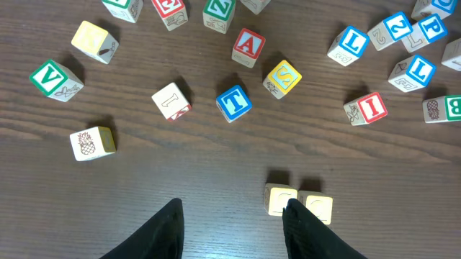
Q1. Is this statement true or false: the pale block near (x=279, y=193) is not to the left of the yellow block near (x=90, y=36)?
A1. True.

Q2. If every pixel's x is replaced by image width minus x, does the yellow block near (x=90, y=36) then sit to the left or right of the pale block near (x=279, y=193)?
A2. Right.

